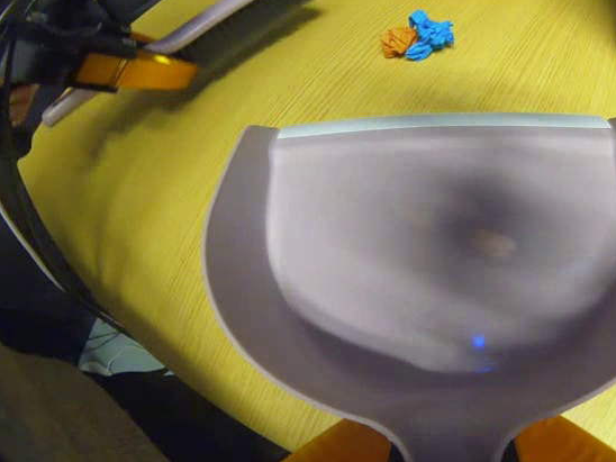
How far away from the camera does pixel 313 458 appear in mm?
95

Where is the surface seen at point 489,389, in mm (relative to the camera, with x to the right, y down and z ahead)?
(69, 75, 121)

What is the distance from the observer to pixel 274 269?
19.0cm

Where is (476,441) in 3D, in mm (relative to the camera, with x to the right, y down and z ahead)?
(47, 79, 90)

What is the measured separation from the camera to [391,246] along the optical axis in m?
0.175

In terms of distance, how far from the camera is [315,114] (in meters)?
0.271

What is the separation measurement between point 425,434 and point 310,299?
9.5cm

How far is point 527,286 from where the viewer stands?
142 mm

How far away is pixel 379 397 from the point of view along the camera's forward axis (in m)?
0.131

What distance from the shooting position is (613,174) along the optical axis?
0.131 meters

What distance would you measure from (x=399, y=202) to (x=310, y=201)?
48 mm

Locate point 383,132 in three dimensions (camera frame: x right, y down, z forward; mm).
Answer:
(37, -59, 180)

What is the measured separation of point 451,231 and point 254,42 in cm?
30.9

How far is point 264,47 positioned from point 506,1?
25.3 centimetres

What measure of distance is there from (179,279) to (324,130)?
0.166m

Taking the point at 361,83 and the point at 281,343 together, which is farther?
the point at 361,83

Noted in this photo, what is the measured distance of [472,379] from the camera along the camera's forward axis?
13.4cm

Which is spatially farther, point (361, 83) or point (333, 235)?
point (361, 83)

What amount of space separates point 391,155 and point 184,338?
203 millimetres

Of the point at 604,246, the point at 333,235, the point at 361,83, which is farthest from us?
the point at 361,83

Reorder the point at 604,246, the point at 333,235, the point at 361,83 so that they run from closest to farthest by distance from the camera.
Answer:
the point at 604,246 → the point at 333,235 → the point at 361,83

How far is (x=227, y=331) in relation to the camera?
0.139m

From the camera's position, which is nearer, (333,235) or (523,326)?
(523,326)
